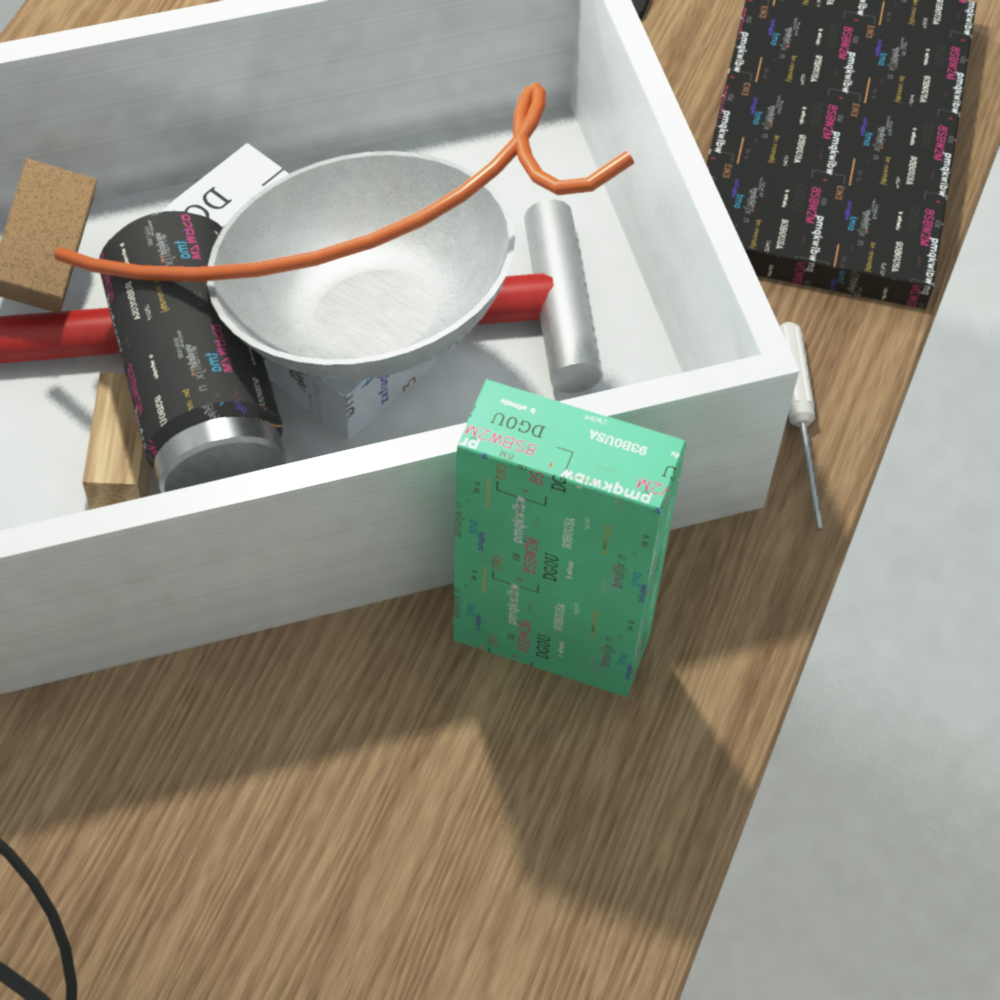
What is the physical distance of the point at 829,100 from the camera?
45.87 inches

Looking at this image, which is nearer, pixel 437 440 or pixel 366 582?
pixel 437 440

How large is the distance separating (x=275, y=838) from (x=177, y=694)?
8.9 centimetres

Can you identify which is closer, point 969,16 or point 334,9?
point 334,9

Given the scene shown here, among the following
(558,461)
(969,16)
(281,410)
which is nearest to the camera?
(558,461)

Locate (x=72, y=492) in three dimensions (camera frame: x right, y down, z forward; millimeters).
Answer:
(-217, -4, 1035)

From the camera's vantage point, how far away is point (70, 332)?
3.475 ft

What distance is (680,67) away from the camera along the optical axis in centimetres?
120.5

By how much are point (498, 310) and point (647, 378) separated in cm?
8.7

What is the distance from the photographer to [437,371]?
3.547 ft

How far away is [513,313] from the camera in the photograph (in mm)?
1083

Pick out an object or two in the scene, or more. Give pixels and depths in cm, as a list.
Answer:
- block [114,448]: 101.3 cm

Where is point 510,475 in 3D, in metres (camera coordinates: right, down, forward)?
(0.004, -0.010, 0.857)

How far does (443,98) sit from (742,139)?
0.556 feet

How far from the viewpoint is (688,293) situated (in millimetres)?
1040

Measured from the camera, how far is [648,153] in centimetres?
105.2

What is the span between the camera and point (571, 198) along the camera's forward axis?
45.12 inches

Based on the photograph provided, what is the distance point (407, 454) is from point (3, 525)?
23.7 centimetres
